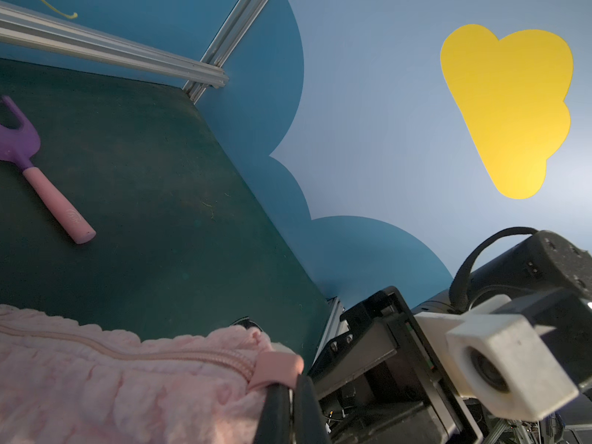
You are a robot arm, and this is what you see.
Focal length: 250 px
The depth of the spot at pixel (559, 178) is 517 millimetres.
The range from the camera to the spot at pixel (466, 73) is 519 millimetres.
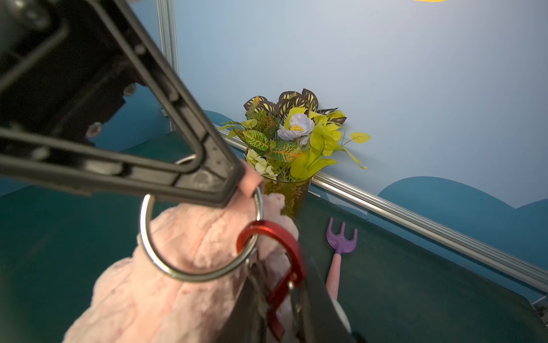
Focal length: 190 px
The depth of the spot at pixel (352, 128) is 510 millimetres.
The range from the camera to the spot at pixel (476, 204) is 453 millimetres.
